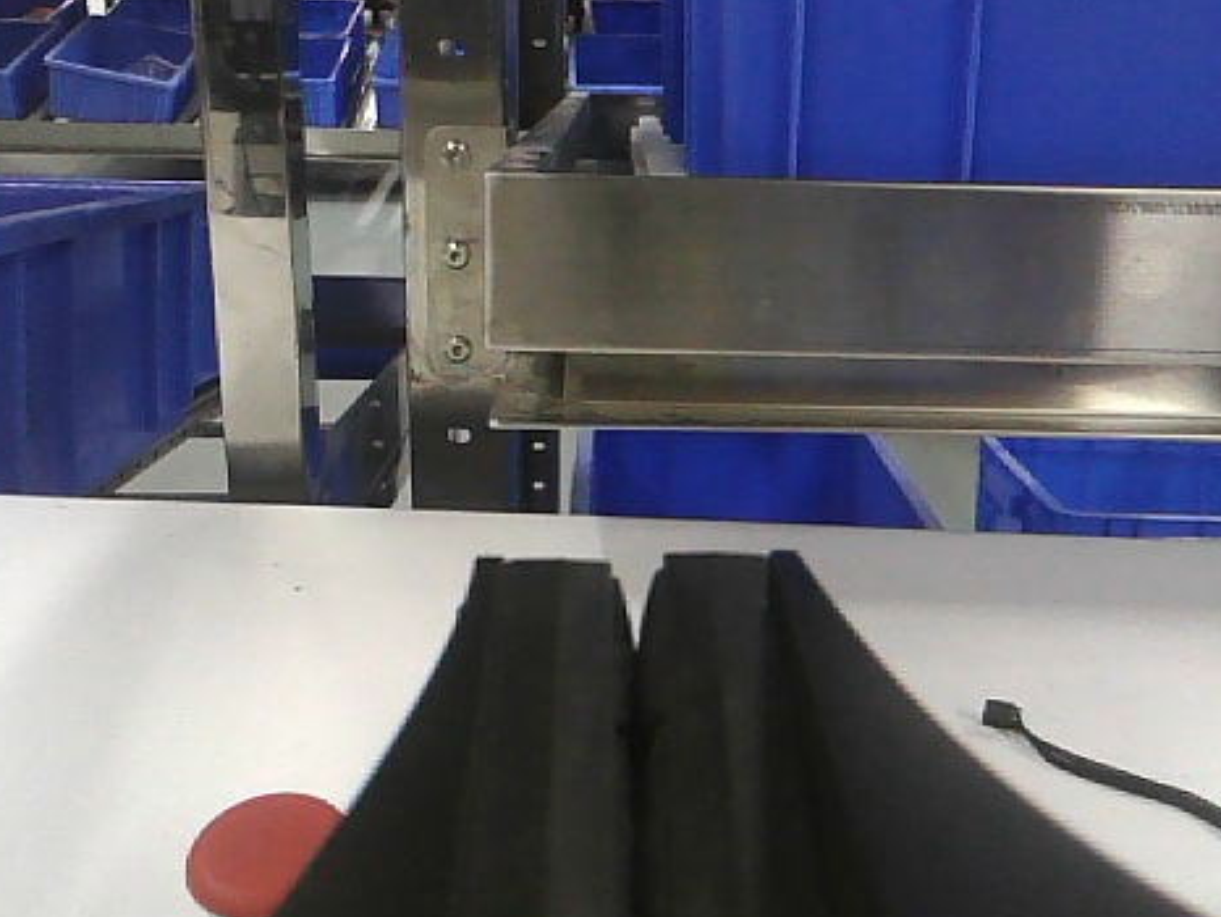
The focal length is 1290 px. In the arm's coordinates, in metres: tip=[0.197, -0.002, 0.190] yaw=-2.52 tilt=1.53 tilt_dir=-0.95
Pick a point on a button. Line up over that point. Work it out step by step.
Button: pixel (263, 860)
Going straight down, the gripper lands at: (627, 627)
Gap right in the picture ≈ -0.073 m
Gap up in the picture ≈ 0.123 m (measured in the arm's xy plane; from this camera angle, the point appears below the landing spot)
Picture right, in the arm's axes = (cos(yaw), sin(yaw)) = (cos(-2.52), sin(-2.52)) = (-0.813, -0.582)
Picture up, in the arm's axes = (-sin(yaw), cos(yaw)) = (0.582, -0.813)
Move = gap right · picture right + gap up · picture up = -0.073 · (-0.813, -0.582) + 0.123 · (0.582, -0.813) = (0.131, -0.058) m
New position = tip + move = (0.197, -0.002) + (0.131, -0.058) = (0.328, -0.060) m
Distance to move = √(0.131² + (-0.058)²) = 0.143 m
Lined up before moving (within 0.02 m)? 0.143 ≥ 0.02, so no
